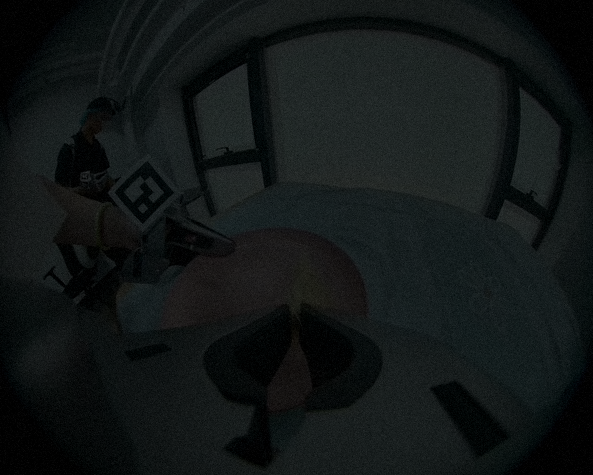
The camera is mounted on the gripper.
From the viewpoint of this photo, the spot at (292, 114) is 76.4 cm away.
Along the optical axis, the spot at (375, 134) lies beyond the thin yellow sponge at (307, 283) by 51.3 cm.
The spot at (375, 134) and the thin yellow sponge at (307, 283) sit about 93.4 cm from each other.
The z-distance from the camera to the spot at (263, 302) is 16.7 cm.
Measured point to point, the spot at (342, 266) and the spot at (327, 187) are 45.9 cm apart.
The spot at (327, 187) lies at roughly 56.2 cm from the camera.
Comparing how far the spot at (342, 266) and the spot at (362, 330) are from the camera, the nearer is the spot at (362, 330).
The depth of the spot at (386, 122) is 57.4 cm.
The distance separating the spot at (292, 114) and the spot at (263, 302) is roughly 108.4 cm.
